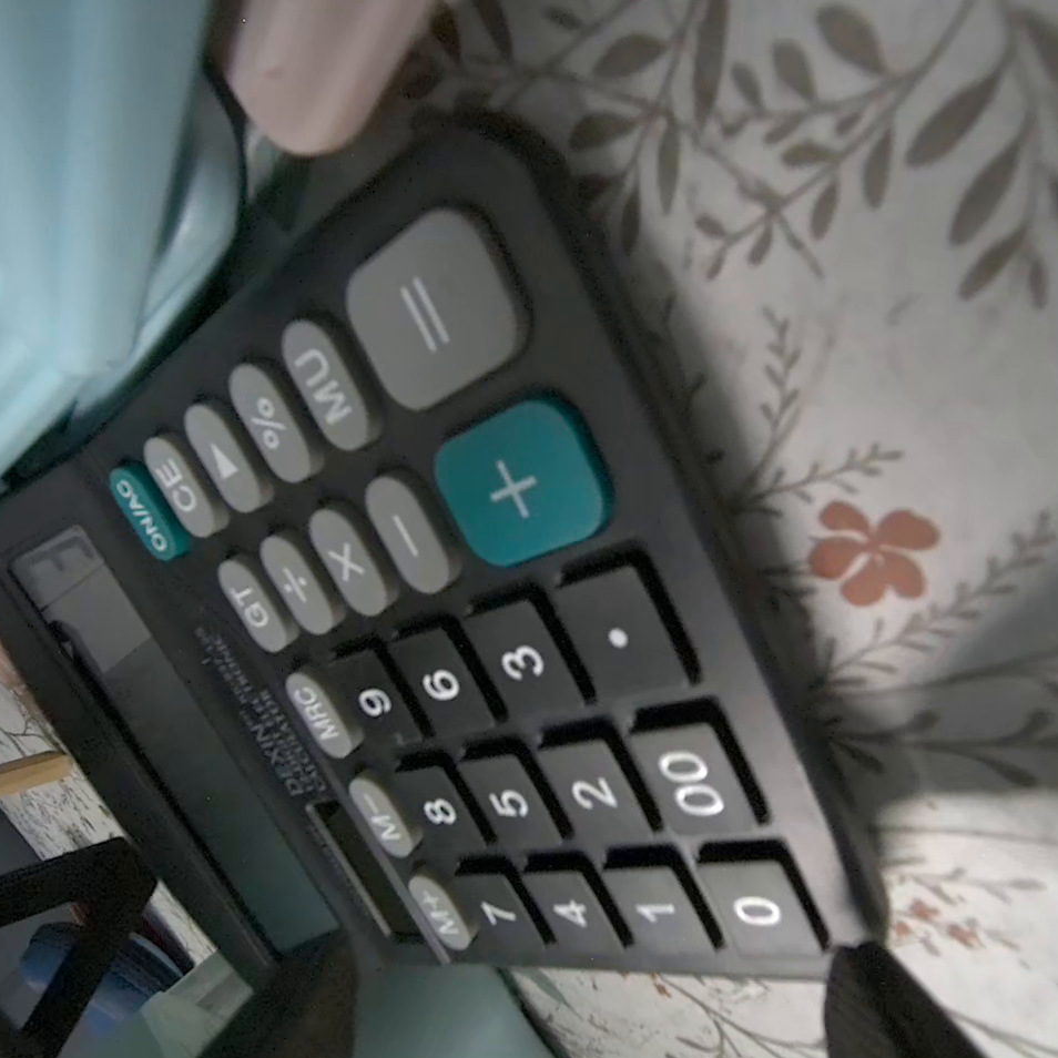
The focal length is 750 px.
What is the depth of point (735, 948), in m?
0.11
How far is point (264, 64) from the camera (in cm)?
9.0
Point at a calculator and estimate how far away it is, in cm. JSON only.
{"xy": [367, 598], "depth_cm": 11.4}
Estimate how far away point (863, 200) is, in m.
0.07
